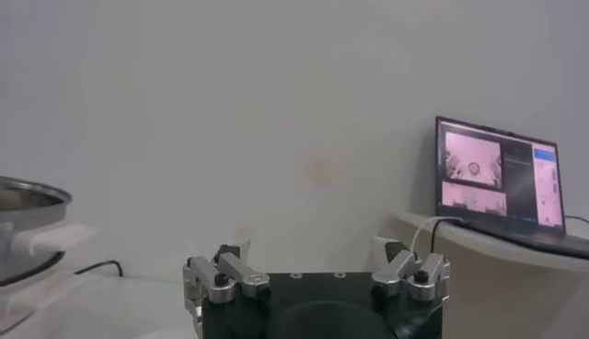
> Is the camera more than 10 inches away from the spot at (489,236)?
yes
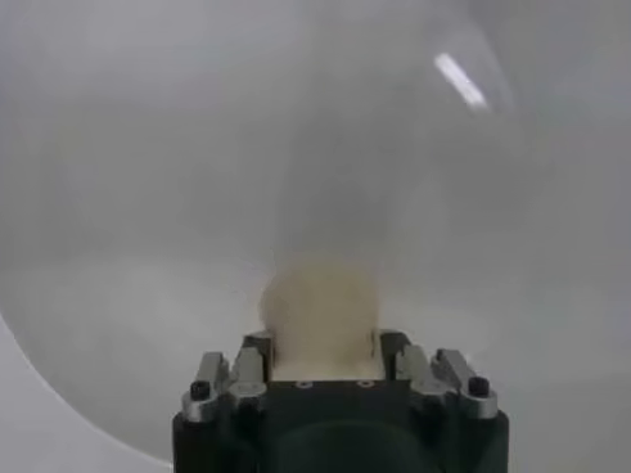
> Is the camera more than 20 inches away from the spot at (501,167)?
no
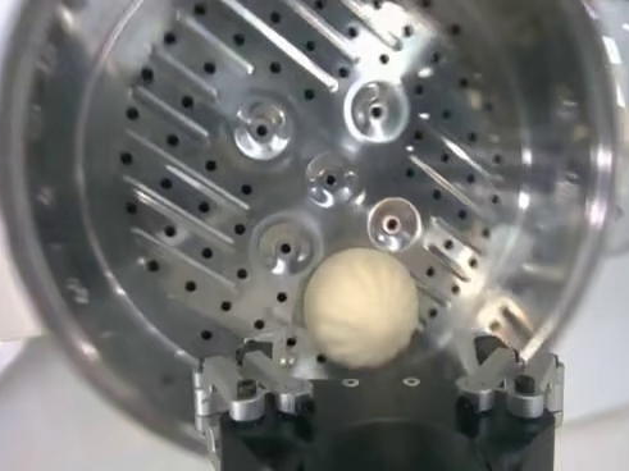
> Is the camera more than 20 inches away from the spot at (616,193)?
no
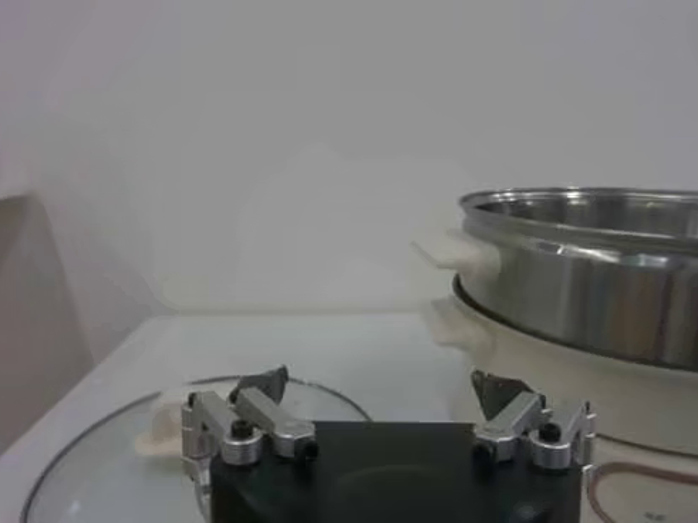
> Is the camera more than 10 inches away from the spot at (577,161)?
yes
